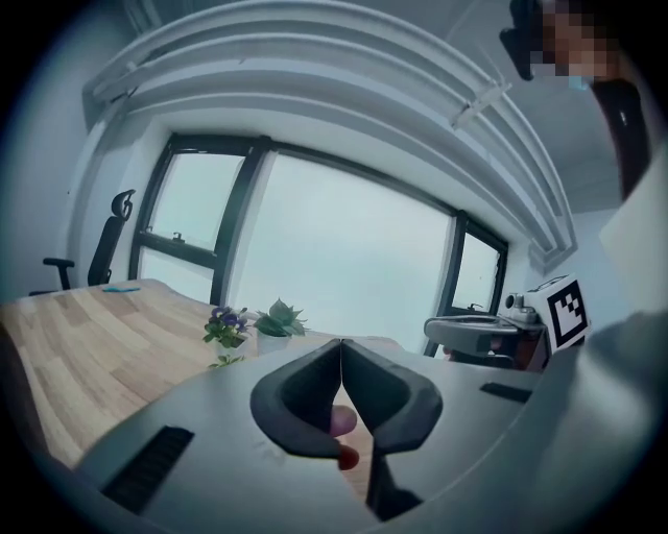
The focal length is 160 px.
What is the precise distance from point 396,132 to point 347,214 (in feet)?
2.021

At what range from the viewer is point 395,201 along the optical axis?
1125 mm

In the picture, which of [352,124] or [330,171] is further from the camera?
[330,171]

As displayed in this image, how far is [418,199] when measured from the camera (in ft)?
3.728

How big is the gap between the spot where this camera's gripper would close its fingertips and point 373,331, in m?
1.150

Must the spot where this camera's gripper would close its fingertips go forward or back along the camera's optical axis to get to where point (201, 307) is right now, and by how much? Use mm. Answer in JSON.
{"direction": "forward", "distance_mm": 436}

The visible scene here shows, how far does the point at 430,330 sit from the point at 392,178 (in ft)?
3.901

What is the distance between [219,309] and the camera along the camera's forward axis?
33.0 cm

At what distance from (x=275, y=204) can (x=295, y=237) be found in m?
0.272

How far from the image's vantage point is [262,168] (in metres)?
0.943

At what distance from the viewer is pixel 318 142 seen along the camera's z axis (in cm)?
86.9

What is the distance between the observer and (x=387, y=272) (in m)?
1.134

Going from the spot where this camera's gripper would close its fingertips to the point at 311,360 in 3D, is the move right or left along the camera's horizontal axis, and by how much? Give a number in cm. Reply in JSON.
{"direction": "left", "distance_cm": 2.2}

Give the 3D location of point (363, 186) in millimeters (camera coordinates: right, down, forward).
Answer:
(194, -579, 1082)

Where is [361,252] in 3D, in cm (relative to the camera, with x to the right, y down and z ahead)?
(17.1, -8.1, 109.6)

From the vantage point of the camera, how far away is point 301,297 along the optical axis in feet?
3.414

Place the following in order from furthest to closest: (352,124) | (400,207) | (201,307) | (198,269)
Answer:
1. (400,207)
2. (198,269)
3. (352,124)
4. (201,307)

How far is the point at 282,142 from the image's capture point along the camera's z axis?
919 mm

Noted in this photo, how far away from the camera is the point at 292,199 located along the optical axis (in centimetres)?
101.2

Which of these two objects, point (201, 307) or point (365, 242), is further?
point (365, 242)

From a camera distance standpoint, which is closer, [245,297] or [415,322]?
[245,297]

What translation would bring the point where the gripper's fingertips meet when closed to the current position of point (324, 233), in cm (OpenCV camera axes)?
(-9.8, -26.7, 94.1)

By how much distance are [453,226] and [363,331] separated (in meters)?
1.180

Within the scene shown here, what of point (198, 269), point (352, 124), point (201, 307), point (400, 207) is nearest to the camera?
point (201, 307)

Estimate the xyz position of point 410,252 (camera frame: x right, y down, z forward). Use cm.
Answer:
(57.2, -9.0, 116.1)

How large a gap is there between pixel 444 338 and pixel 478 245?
67.32 inches

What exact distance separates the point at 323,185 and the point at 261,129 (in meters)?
0.578
